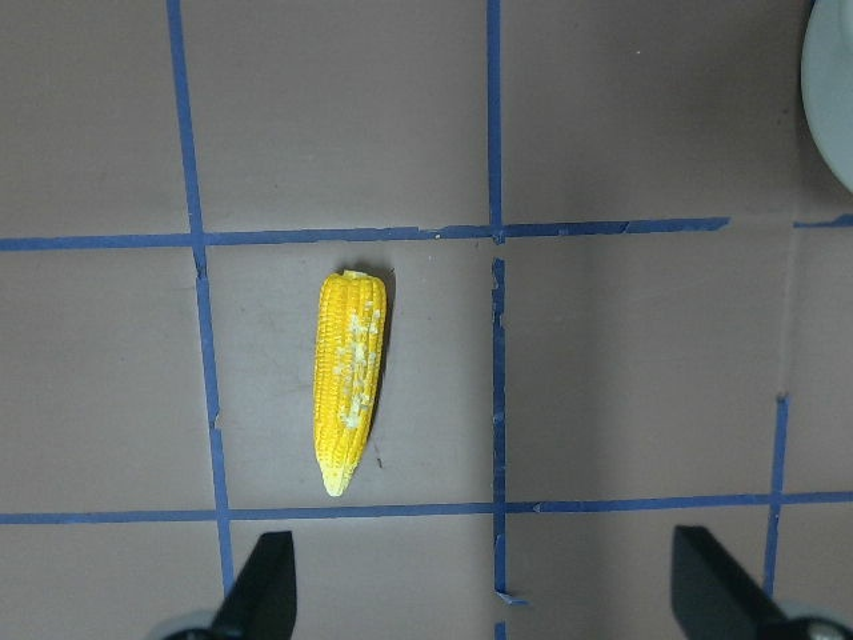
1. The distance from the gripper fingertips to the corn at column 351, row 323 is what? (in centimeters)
Close to 31.7 cm.
